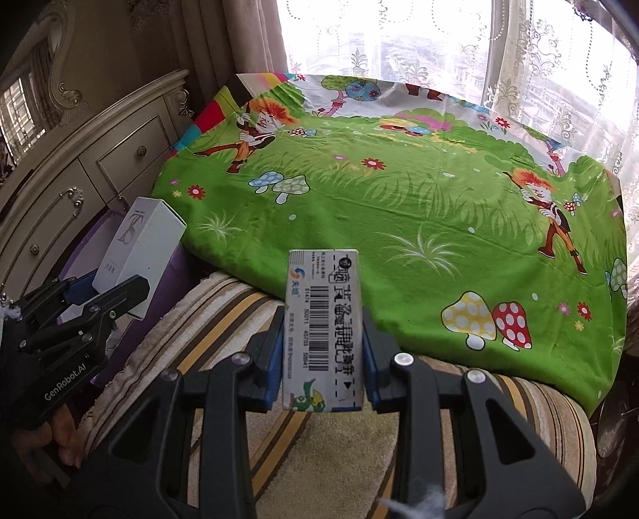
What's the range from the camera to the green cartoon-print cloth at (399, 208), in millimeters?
Roughly 306 millimeters
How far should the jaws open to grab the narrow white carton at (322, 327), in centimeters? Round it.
Roughly 3 centimeters
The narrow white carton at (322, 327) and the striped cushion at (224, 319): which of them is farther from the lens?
The striped cushion
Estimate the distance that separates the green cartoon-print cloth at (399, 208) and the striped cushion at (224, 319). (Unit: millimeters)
Roughly 245 millimeters
